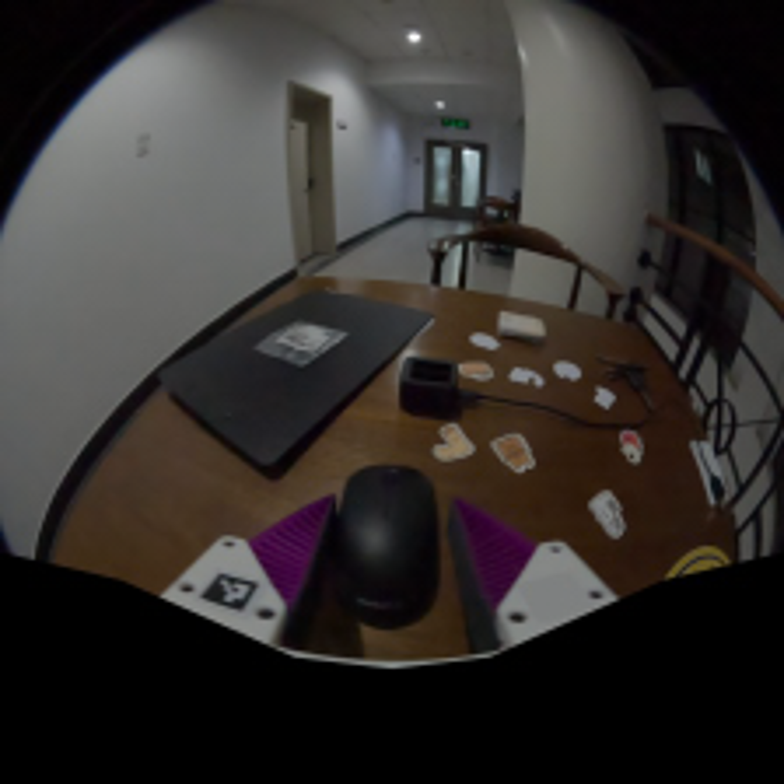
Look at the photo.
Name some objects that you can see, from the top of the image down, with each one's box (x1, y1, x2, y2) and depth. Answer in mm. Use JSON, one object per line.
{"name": "wooden chair", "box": [427, 224, 626, 318], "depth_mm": 990}
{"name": "black mouse pad", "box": [161, 290, 434, 472], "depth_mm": 298}
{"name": "paper sticker", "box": [256, 322, 346, 368], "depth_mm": 357}
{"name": "paper sticker", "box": [469, 332, 500, 350], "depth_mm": 389}
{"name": "black charging dock", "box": [399, 357, 462, 420], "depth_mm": 267}
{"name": "paper sticker", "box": [553, 360, 581, 382], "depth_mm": 337}
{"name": "paper sticker", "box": [458, 360, 494, 382], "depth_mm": 340}
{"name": "paper sticker", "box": [508, 368, 546, 388], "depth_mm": 331}
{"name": "paper sticker", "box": [595, 385, 616, 410], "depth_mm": 301}
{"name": "paper sticker", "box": [434, 424, 476, 462], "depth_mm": 253}
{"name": "paper sticker", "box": [620, 430, 644, 466], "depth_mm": 240}
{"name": "paper sticker", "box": [490, 434, 536, 472], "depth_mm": 248}
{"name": "paper sticker", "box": [588, 490, 626, 539], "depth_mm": 192}

